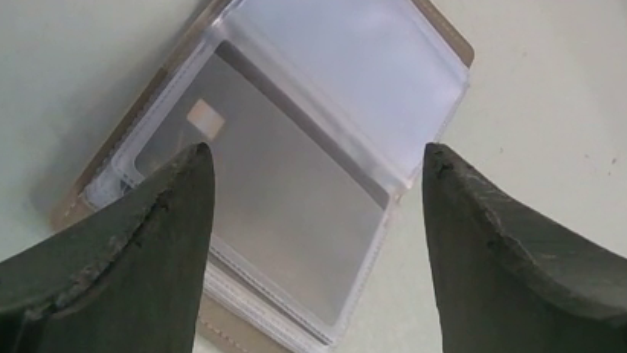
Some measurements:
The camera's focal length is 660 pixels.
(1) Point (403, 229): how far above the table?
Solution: 0.000 m
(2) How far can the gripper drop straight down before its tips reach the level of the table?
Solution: 0.073 m
